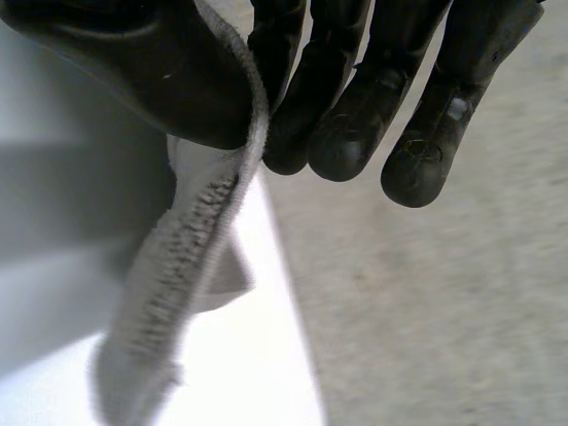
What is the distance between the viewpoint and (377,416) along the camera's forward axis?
0.598 meters

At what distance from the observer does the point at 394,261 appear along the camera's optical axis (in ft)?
1.829

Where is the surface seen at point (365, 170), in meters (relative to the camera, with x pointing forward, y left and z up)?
(0.553, -0.112, 0.058)

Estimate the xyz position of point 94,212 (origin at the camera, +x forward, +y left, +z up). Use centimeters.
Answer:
(29.7, 13.9, 0.0)

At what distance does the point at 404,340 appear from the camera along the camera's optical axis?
568 millimetres

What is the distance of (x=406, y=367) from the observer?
572 mm

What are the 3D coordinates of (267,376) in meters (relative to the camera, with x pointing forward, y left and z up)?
(0.482, 0.020, -0.193)

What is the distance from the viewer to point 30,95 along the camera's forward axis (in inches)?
10.62

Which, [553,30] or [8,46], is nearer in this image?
[8,46]

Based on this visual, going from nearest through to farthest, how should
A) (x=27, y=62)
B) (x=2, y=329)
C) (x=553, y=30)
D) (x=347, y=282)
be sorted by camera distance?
(x=2, y=329) < (x=27, y=62) < (x=553, y=30) < (x=347, y=282)

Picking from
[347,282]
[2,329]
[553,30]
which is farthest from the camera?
[347,282]

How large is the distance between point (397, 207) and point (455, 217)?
2.90 inches

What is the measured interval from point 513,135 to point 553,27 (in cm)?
12.6

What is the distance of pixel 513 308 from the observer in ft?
1.685

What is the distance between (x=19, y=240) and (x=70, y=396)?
100mm

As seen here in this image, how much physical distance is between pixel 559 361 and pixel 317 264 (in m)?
0.329

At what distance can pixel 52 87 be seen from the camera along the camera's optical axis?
28.8cm

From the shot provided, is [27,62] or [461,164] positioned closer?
[27,62]

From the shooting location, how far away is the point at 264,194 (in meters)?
0.599

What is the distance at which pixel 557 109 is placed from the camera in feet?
1.531

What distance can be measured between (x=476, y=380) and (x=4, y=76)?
60.9 centimetres

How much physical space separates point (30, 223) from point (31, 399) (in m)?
0.102

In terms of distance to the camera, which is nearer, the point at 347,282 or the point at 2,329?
the point at 2,329
